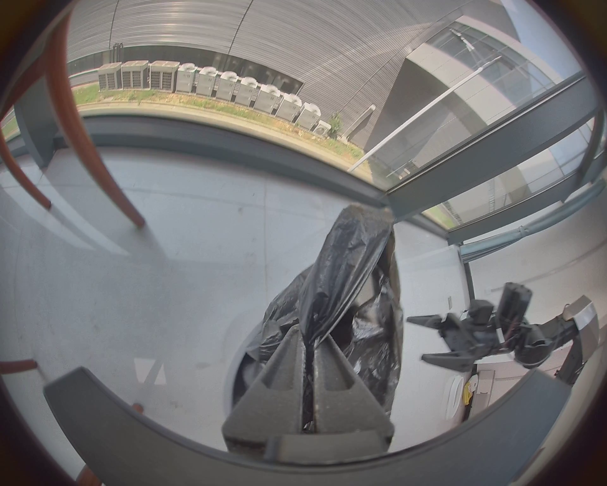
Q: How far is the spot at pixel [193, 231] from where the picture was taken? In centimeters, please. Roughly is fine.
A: 34 centimeters
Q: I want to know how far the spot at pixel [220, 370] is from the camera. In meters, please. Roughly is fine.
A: 0.28 meters
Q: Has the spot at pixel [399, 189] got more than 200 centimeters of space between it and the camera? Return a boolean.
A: false
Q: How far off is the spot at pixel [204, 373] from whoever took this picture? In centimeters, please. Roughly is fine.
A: 26 centimeters
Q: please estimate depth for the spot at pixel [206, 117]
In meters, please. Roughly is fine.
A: 0.37 meters
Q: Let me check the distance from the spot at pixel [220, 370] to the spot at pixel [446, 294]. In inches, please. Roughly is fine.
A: 67 inches
